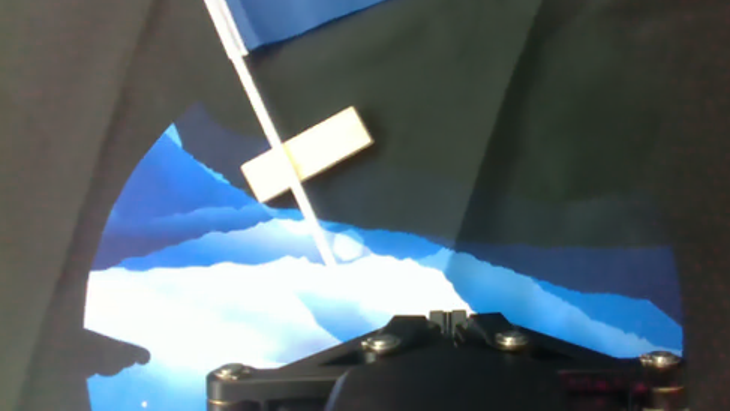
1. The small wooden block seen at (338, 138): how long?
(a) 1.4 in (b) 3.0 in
b
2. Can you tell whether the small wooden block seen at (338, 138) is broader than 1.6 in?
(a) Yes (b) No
b
